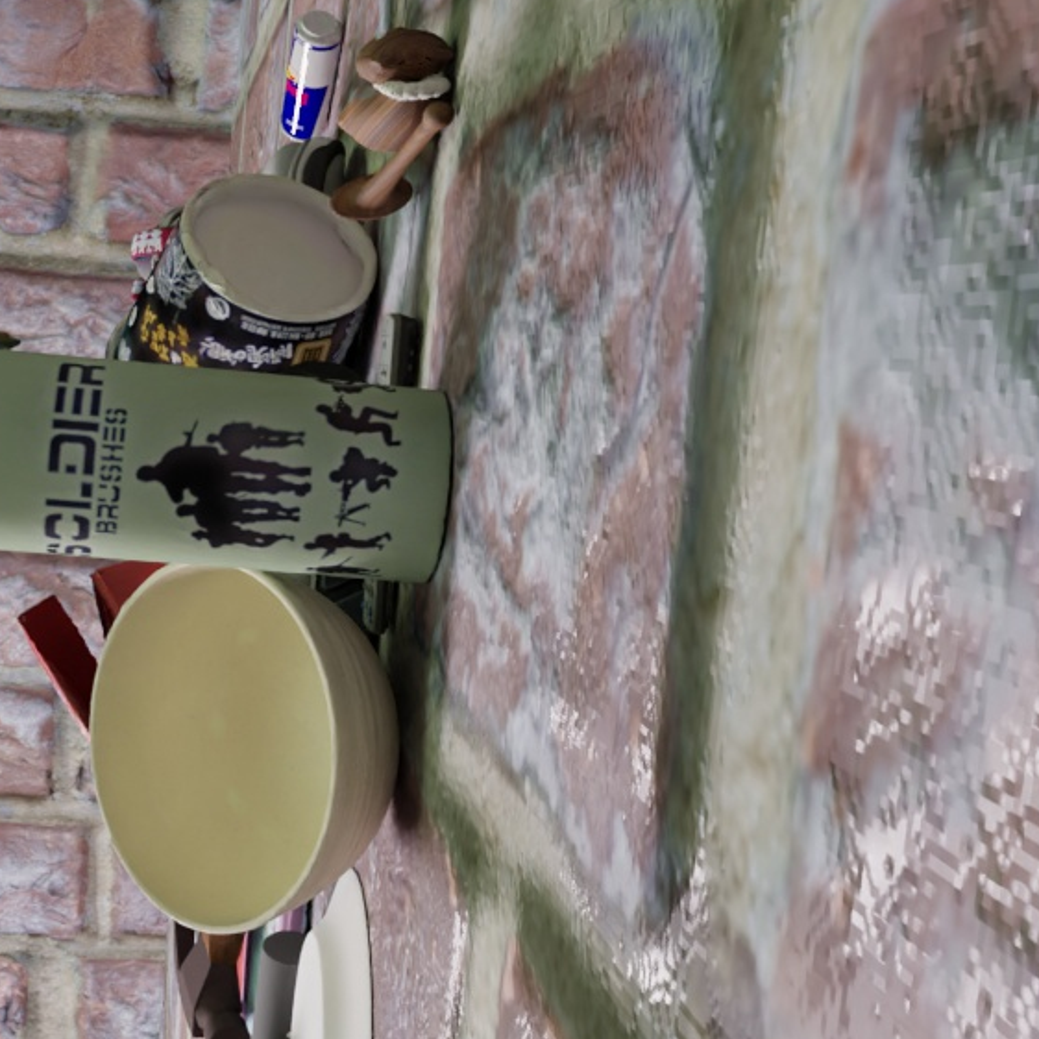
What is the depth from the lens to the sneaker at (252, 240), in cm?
105.9
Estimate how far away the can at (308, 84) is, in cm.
116.2
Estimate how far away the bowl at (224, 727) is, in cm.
70.3
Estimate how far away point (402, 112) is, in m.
0.69
